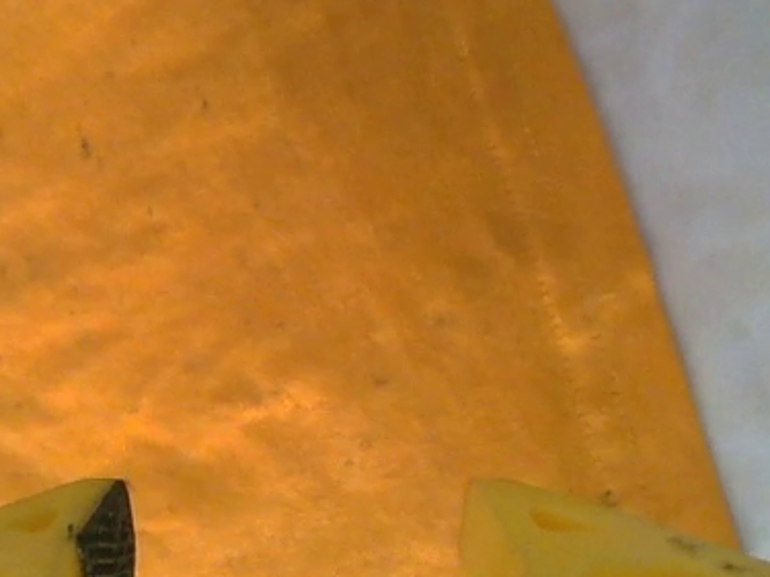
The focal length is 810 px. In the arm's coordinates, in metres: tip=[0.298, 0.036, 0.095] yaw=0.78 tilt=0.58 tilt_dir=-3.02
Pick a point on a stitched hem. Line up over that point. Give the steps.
Stitched hem: at (557, 267)
Going straight down, the gripper lands at: (481, 343)
Offset right in the image ≈ 0.014 m
Offset up in the image ≈ 0.017 m
Image right, in the arm's axes = (cos(yaw), sin(yaw)) = (cos(0.78), sin(0.78)) = (0.711, 0.703)
Image up, in the arm's axes = (-sin(yaw), cos(yaw)) = (-0.703, 0.711)
Move = offset right × image right + offset up × image up = 0.014 × (0.711, 0.703) + 0.017 × (-0.703, 0.711) = (-0.002, 0.022) m
New position = tip + move = (0.298, 0.036) + (-0.002, 0.022) = (0.296, 0.058) m
Distance to move = √((-0.002)² + 0.022²) = 0.022 m
Lined up already (within 0.02 m)? 0.022 ≥ 0.02, so no
